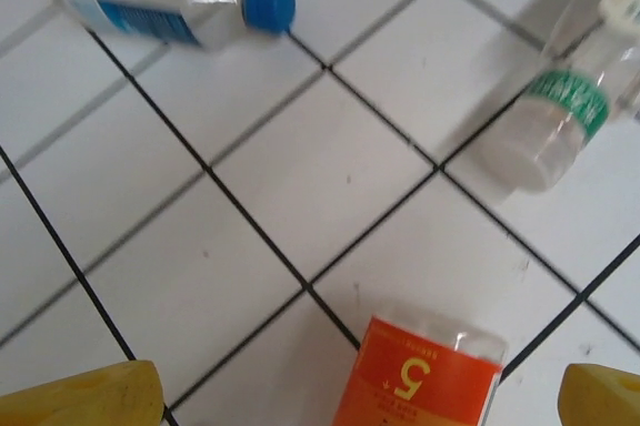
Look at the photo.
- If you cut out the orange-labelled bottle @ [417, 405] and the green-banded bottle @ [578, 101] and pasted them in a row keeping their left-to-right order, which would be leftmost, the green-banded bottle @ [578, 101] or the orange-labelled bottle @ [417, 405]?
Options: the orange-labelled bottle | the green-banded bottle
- the orange-labelled bottle
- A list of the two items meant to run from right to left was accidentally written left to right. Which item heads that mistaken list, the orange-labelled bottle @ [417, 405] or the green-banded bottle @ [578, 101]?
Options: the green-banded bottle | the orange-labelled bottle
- the orange-labelled bottle
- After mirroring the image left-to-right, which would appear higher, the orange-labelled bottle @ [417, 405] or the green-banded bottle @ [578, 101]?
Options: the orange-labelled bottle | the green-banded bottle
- the green-banded bottle
